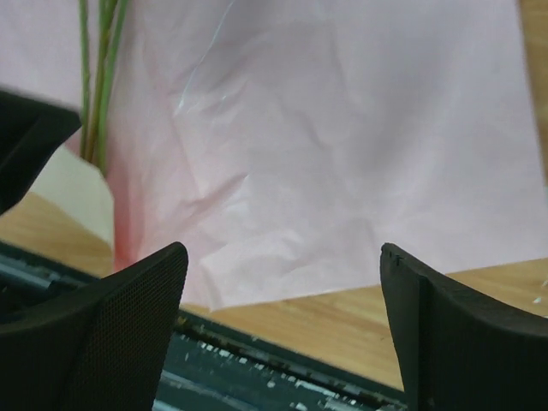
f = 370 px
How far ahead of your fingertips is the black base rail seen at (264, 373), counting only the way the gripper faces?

About 40 mm

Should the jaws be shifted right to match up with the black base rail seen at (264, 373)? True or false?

False

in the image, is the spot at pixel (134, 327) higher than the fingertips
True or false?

False

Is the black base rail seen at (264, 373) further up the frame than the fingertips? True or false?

False

